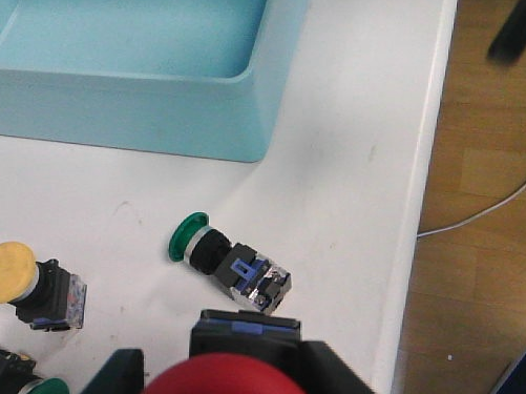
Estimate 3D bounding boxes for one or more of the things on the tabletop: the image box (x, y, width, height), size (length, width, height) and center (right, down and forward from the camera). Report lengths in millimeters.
- green push button: [168, 212, 41, 50]; [36, 9, 32]; [-49, 29, 345] mm

